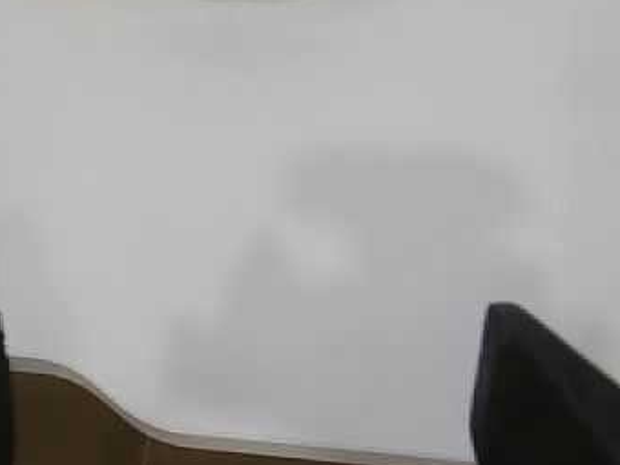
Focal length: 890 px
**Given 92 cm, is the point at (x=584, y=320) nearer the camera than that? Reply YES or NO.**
YES

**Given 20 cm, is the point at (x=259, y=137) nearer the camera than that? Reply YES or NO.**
NO

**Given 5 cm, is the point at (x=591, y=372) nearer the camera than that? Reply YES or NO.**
NO

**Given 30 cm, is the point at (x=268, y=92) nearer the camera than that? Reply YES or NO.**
NO

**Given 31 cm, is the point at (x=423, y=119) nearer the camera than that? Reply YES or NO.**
NO

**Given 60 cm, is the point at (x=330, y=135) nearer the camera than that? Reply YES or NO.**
YES

